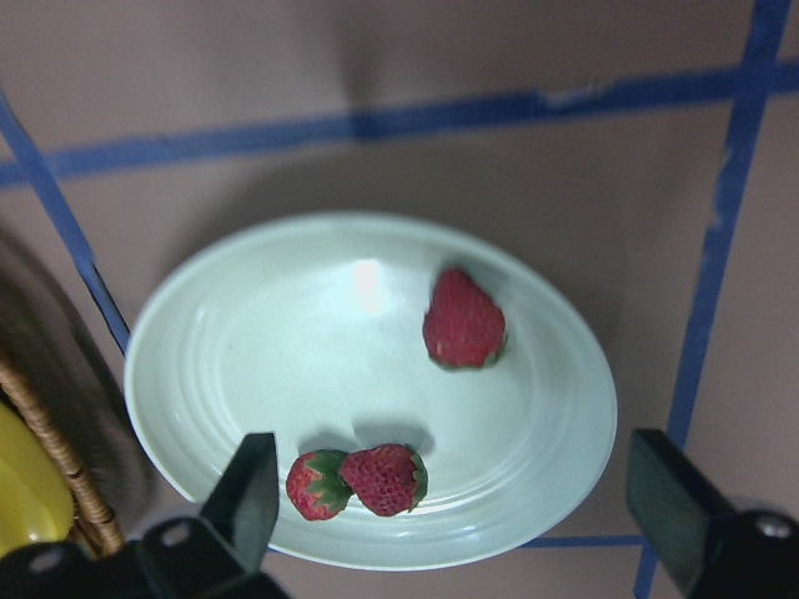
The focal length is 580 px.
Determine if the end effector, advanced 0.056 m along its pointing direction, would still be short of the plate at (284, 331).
yep

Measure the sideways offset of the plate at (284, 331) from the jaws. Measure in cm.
Approximately 6.2 cm to the left.

